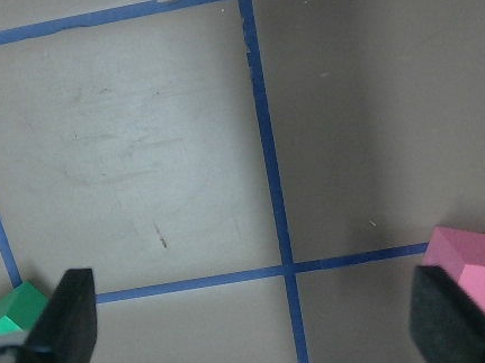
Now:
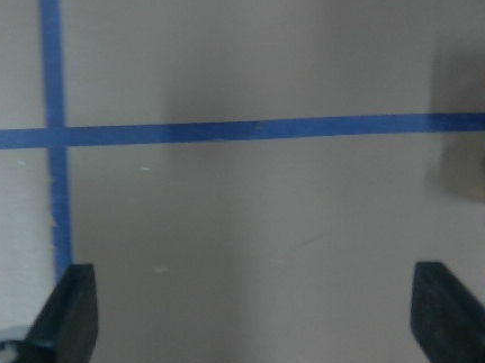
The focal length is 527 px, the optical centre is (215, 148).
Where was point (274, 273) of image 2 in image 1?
[402, 66]
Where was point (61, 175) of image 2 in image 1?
[248, 16]
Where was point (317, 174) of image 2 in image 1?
out of view
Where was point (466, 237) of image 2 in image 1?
out of view
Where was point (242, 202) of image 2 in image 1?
[375, 17]
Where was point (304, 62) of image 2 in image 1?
out of view
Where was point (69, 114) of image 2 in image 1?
out of view
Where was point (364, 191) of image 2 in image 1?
out of view
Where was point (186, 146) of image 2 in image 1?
out of view
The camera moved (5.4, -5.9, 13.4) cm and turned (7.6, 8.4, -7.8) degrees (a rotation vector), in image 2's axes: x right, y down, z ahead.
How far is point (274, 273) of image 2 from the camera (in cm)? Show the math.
In image 1: (402, 66)
Lens distortion: small
With the camera's turn undone = (402, 66) rotated by (-7.6, -8.4, 7.8) degrees = (322, 158)
Disparity in y = 158 - 273 = -115 px
Pixels from centre = 158 - 148 = 10 px
Depth = (focal length * move down - pixels from centre * move ahead) / disparity = (527 * (-5.9) - 10 * 13.4) / (-115) = (-3109.3 - 134) / (-115) = -3243.3 / (-115) = 28.2 cm
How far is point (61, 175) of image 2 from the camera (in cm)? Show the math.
In image 1: (248, 16)
Lens distortion: small
With the camera's turn undone = (248, 16) rotated by (-7.6, -8.4, 7.8) degrees = (183, 89)
Disparity in x = 183 - 61 = 122 px
Pixels from centre = 183 - 215 = -32 px
Depth = (focal length * move right - pixels from centre * move ahead) / disparity = (527 * 5.4 - (-32) * 13.4) / 122 = (2845.8 - (-428.8)) / 122 = 3274.6 / 122 = 26.8 cm
